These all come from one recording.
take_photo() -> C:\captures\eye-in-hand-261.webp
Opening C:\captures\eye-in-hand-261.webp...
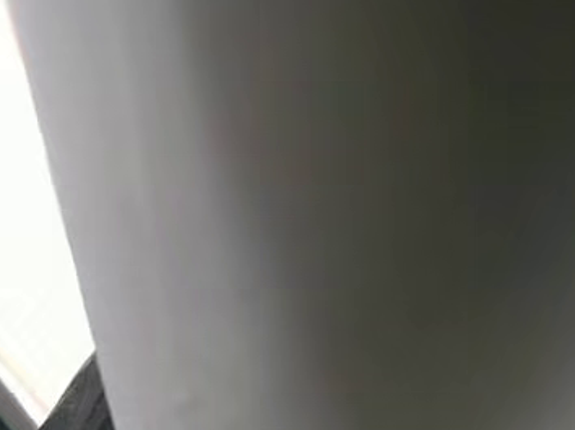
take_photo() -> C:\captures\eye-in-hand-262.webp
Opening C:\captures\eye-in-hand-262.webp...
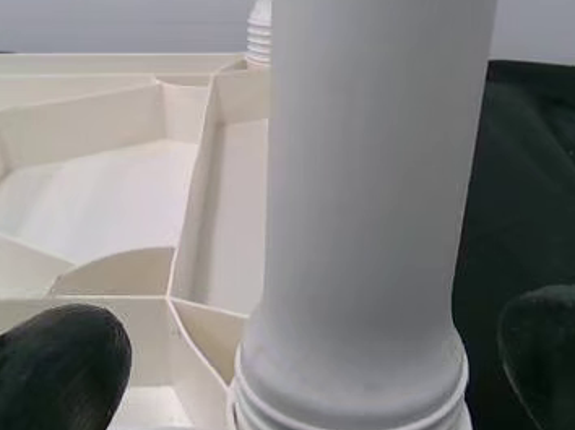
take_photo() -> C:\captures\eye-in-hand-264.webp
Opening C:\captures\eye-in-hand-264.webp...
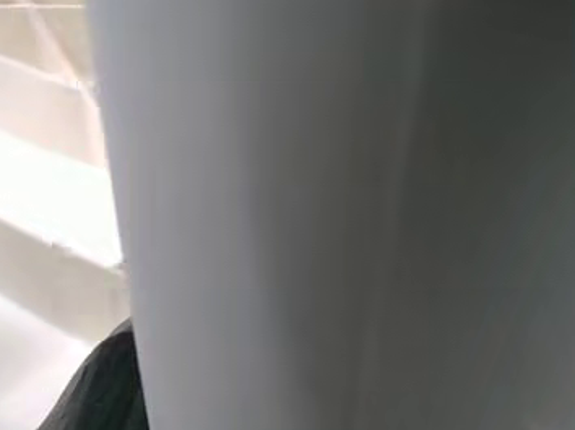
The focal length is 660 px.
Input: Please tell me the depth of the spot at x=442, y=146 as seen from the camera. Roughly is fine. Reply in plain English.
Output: The estimated depth of the spot at x=442, y=146 from the camera is 5 cm.
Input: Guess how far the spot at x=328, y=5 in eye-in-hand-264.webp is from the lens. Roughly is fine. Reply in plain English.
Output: The spot at x=328, y=5 in eye-in-hand-264.webp lies at roughly 5 cm from the camera.
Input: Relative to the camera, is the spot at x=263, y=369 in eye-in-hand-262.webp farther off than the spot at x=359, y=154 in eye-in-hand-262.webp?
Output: yes
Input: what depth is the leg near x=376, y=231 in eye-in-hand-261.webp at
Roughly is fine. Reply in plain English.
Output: The camera sees the leg near x=376, y=231 in eye-in-hand-261.webp at a depth of 5 cm.
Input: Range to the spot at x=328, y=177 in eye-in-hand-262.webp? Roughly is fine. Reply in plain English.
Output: Along the camera's viewing axis, the spot at x=328, y=177 in eye-in-hand-262.webp is 10 cm out.
